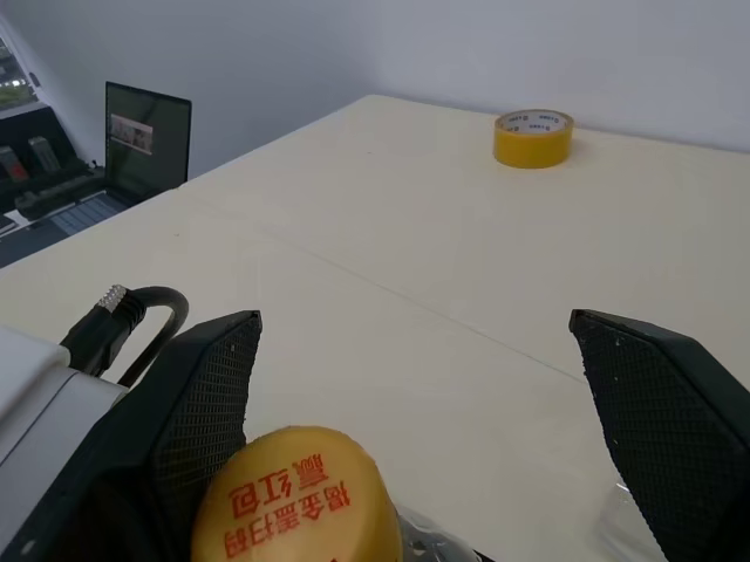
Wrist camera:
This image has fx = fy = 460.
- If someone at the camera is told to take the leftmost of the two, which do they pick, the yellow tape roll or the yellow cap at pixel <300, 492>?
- The yellow cap.
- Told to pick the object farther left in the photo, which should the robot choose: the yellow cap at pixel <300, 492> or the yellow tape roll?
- The yellow cap.
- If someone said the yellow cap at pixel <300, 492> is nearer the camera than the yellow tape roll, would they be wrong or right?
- Right.
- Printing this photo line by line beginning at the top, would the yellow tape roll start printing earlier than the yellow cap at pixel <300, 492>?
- Yes.
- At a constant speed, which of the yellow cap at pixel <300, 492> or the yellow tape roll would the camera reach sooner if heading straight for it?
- The yellow cap.
